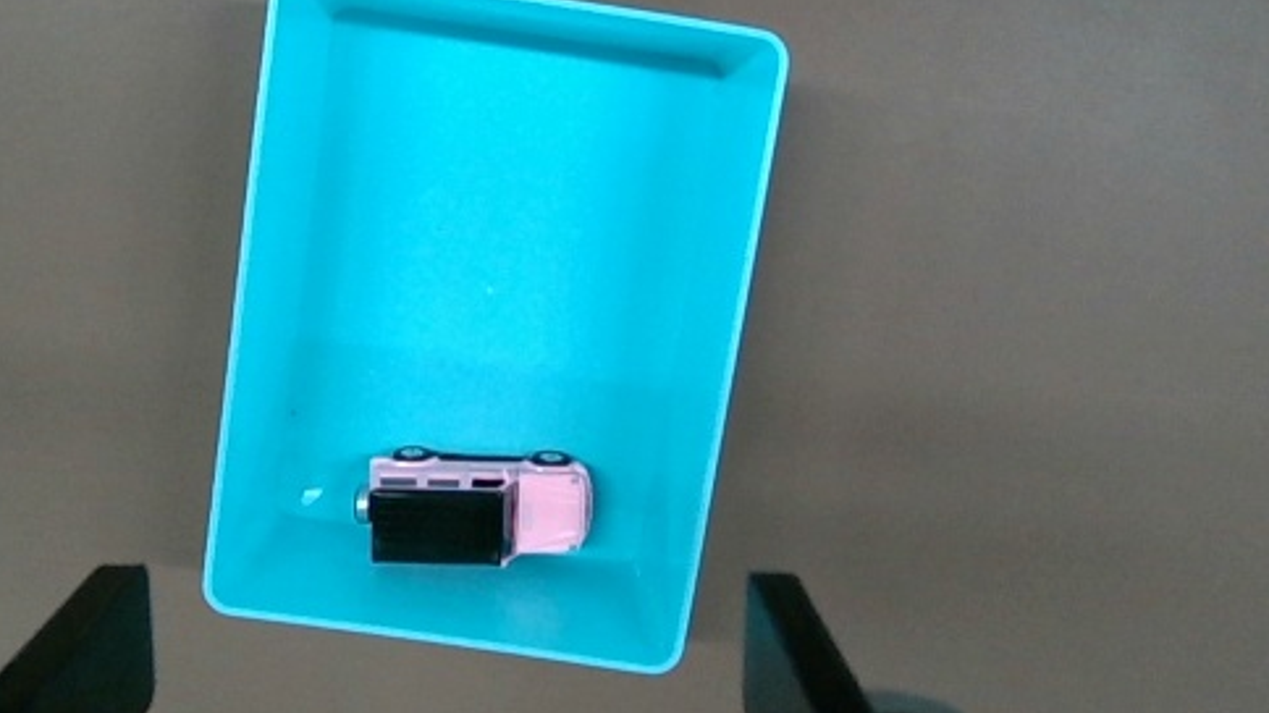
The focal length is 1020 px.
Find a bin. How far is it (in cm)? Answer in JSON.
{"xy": [494, 221], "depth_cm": 57.7}
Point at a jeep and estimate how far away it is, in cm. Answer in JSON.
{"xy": [478, 512], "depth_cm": 54.7}
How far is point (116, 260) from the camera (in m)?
0.582
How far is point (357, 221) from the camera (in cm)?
57.7
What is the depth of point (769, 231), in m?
0.578
